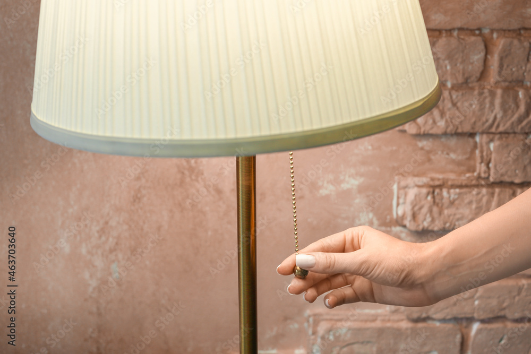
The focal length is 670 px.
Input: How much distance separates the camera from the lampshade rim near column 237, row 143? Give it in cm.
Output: 66.3
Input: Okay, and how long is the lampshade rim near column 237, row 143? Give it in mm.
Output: 400
